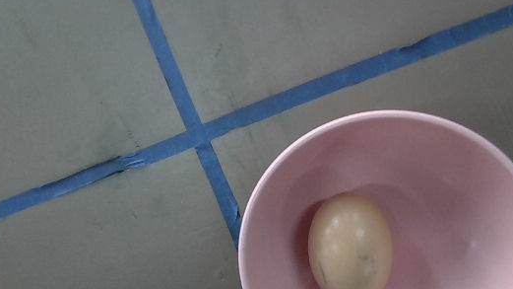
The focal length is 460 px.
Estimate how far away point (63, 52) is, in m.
0.27
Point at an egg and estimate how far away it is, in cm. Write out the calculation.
Position in the image: (350, 242)
Endpoints: (308, 250), (392, 250)
Size in pixels = 392 - 308 = 84 px
True size: about 4.2 cm
Distance from the camera = focal length * true size / size in pixels = 460 * 4.2 / 84 = 23.0 cm
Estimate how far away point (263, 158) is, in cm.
25.8
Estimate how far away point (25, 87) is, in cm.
27.4
